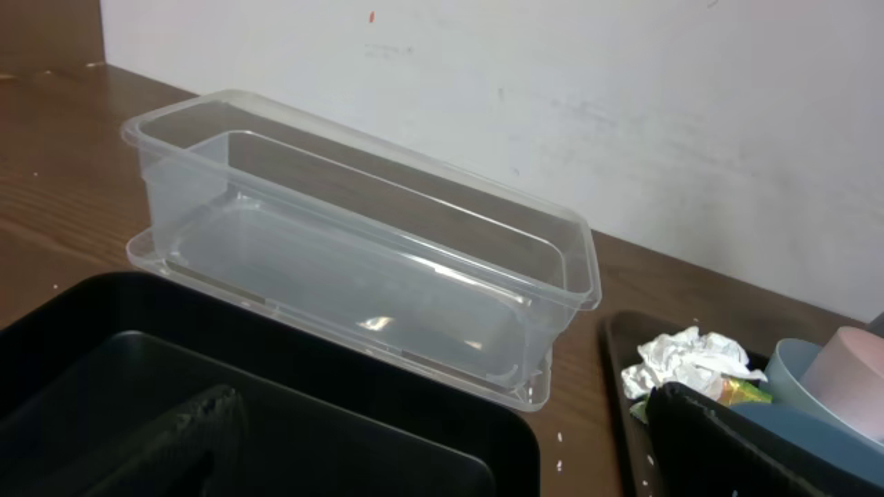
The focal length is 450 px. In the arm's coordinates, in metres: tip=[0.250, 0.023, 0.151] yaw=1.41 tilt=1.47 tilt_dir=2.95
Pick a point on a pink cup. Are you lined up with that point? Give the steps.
Pink cup: pixel (843, 380)
Spot straight below the gripper: below the image
Error right in the image ~ 0.355 m
Error up in the image ~ 0.176 m
Image right, in the arm's axes = (cos(yaw), sin(yaw)) = (cos(1.41), sin(1.41)) = (0.160, 0.987)
Image up, in the arm's axes = (-sin(yaw), cos(yaw)) = (-0.987, 0.160)
Move = error right * image right + error up * image up = 0.355 * (0.160, 0.987) + 0.176 * (-0.987, 0.160) = (-0.117, 0.379) m
Goal = tip + move = (0.250, 0.023) + (-0.117, 0.379) = (0.133, 0.402) m
Distance to move = sqrt((-0.117)**2 + 0.379**2) = 0.397 m
Lined up (within 0.02 m)? 0.397 >= 0.02, so no
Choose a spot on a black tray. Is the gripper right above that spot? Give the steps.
Black tray: pixel (363, 430)
Spot straight below the gripper: below the image
Error right in the image ~ 0.002 m
Error up in the image ~ 0.108 m
Image right, in the arm's axes = (cos(yaw), sin(yaw)) = (cos(1.41), sin(1.41)) = (0.160, 0.987)
Image up, in the arm's axes = (-sin(yaw), cos(yaw)) = (-0.987, 0.160)
Move = error right * image right + error up * image up = 0.002 * (0.160, 0.987) + 0.108 * (-0.987, 0.160) = (-0.106, 0.019) m
Goal = tip + move = (0.250, 0.023) + (-0.106, 0.019) = (0.144, 0.042) m
Distance to move = sqrt((-0.106)**2 + 0.019**2) = 0.108 m
Lined up (within 0.02 m)? 0.108 >= 0.02, so no
